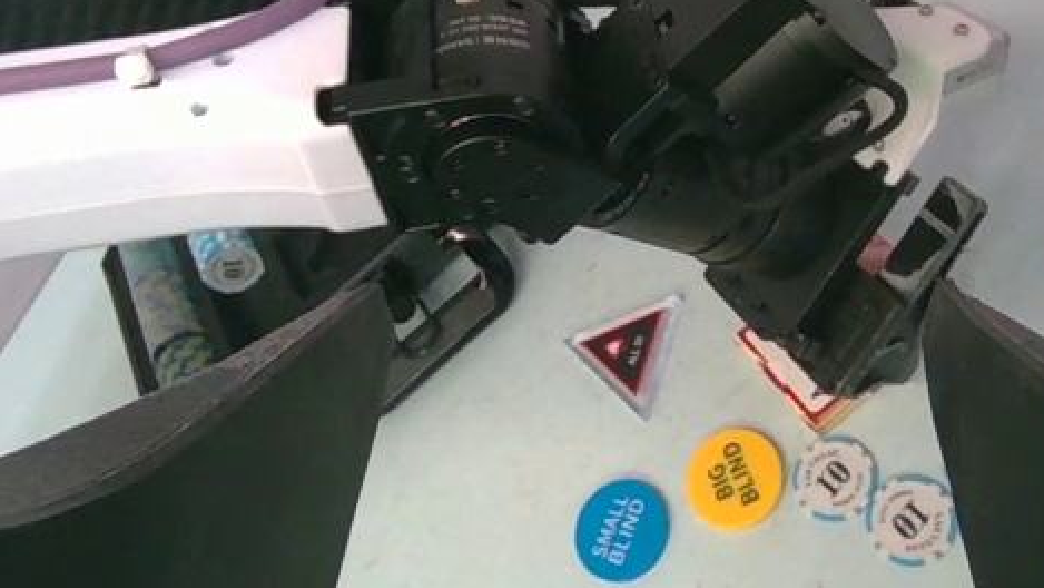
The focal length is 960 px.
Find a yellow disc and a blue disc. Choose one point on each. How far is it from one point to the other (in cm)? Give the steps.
Yellow disc: pixel (735, 473), depth ≈ 47.4 cm
Blue disc: pixel (624, 511), depth ≈ 48.6 cm
Offset across the image ≈ 6.0 cm
Depth offset = 48.6 − 47.4 = 1.2 cm
Distance = √(offset across the image² + depth offset²) = √(6.0² + 1.2²) = 6.1 cm
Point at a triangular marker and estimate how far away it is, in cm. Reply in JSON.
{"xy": [617, 346], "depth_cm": 54.0}
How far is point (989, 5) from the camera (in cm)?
57.4
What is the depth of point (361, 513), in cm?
55.2
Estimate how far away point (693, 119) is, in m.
0.300
